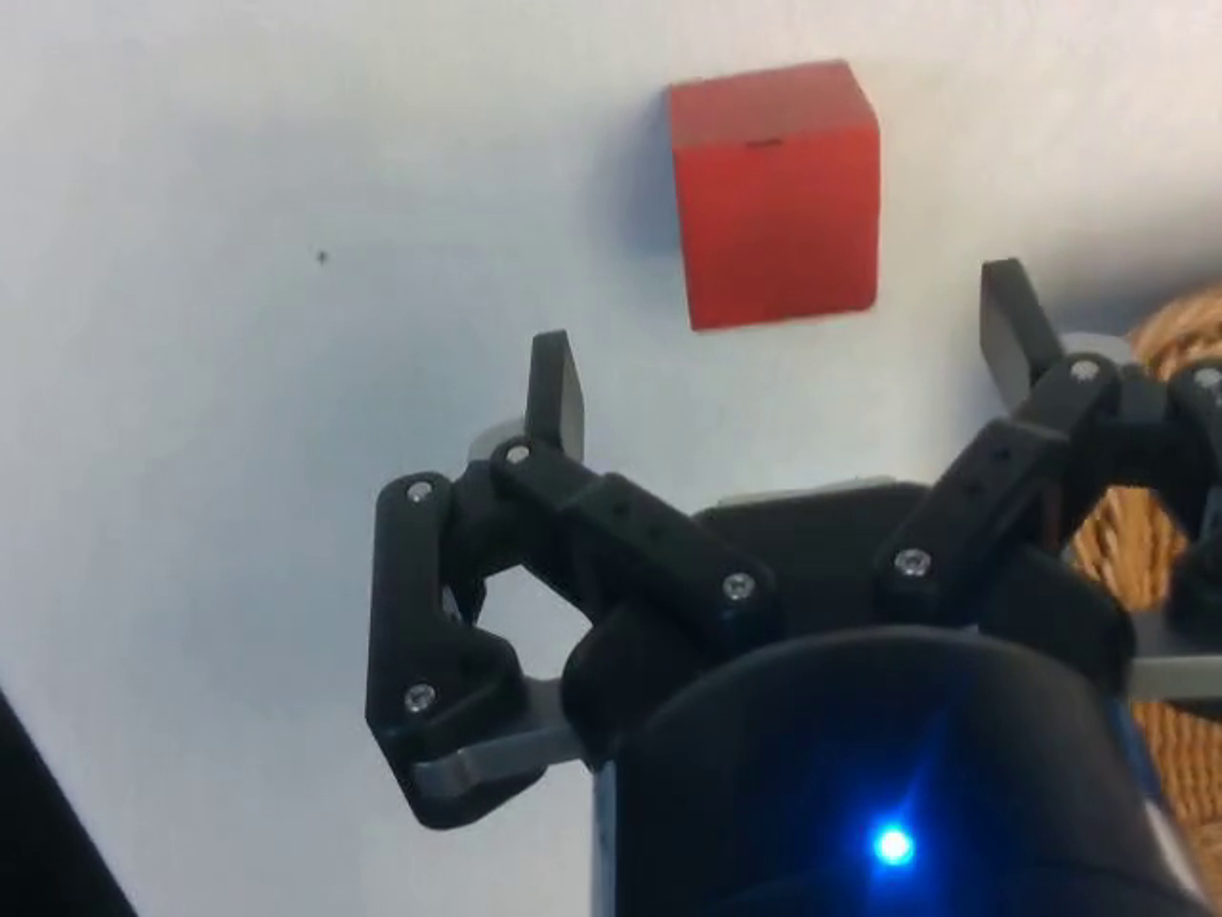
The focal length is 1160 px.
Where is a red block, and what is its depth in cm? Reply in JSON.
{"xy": [774, 191], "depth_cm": 28.0}
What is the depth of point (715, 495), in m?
0.395
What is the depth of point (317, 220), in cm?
33.8
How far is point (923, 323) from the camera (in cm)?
35.8
